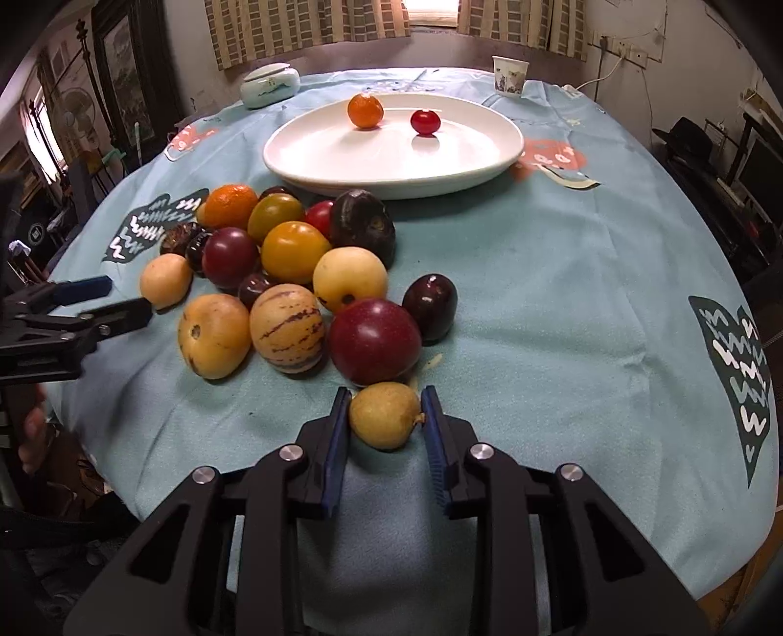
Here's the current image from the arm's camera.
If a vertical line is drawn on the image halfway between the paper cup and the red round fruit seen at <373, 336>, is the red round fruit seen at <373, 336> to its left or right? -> left
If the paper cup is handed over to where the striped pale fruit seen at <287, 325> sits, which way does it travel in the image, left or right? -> left
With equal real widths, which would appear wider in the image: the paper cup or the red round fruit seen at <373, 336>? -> the red round fruit
